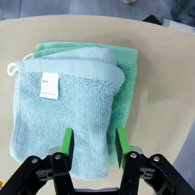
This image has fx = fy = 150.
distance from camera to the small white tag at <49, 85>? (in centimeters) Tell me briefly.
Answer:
About 18.4cm.
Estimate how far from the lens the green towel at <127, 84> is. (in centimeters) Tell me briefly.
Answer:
The green towel at <127, 84> sits about 18.5cm away.
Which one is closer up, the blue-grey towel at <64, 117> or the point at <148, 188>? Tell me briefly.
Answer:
The blue-grey towel at <64, 117> is closest.
